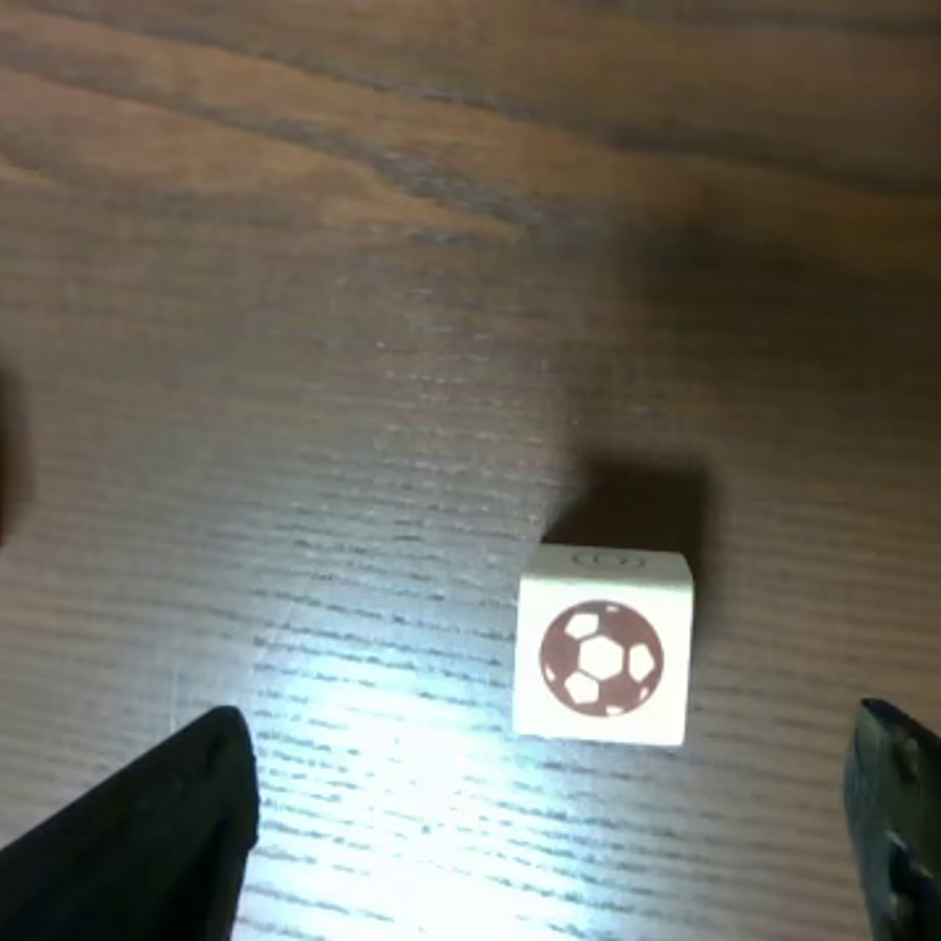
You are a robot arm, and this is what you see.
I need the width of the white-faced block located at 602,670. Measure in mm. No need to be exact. 29 mm
